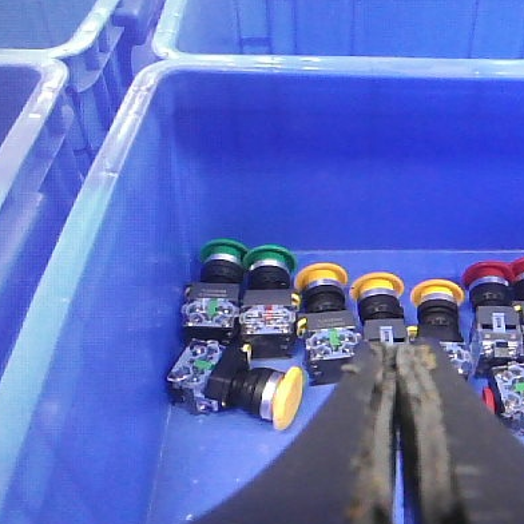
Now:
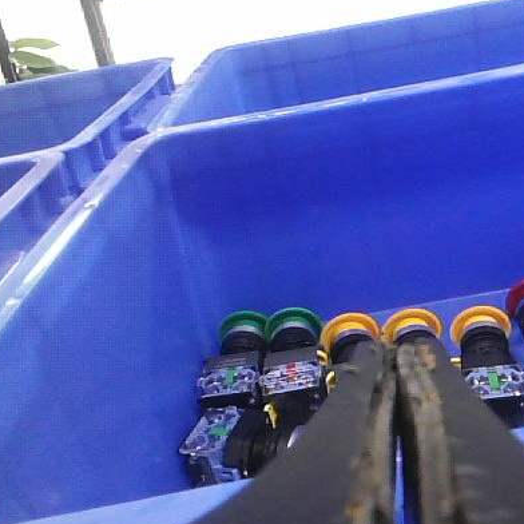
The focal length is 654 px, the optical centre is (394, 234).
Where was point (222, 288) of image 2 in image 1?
[207, 212]
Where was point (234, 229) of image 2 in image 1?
[227, 163]
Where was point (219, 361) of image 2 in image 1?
[202, 289]
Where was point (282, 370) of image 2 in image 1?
[260, 311]
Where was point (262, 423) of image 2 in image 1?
[241, 362]
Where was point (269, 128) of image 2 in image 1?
[279, 80]
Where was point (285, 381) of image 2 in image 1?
[262, 323]
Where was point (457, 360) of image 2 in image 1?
[414, 329]
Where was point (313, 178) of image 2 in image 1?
[312, 132]
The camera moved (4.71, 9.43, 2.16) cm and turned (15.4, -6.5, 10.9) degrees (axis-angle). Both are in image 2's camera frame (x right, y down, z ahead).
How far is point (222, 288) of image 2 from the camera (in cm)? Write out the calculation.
In image 1: (207, 212)
Lens distortion: small
Without the rotation = (207, 212) rotated by (-15.4, 6.5, -10.9) degrees = (296, 418)
Parallax in y = 418 - 288 = 130 px
Pixels from centre = 418 - 234 = 184 px
Depth = (focal length · move down - pixels from centre · move ahead) / parallax = (654 · 9.43 - 184 · 2.16) / 130 = (6167.22 - 397.44) / 130 = 5769.78 / 130 = 44.4 cm
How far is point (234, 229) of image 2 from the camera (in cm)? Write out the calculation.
In image 1: (227, 163)
Lens distortion: small
Without the rotation = (227, 163) rotated by (-15.4, 6.5, -10.9) degrees = (309, 364)
Parallax in y = 364 - 229 = 135 px
Pixels from centre = 364 - 234 = 130 px
Depth = (focal length · move down - pixels from centre · move ahead) / parallax = (654 · 9.43 - 130 · 2.16) / 135 = (6167.22 - 280.8) / 135 = 5886.42 / 135 = 43.6 cm
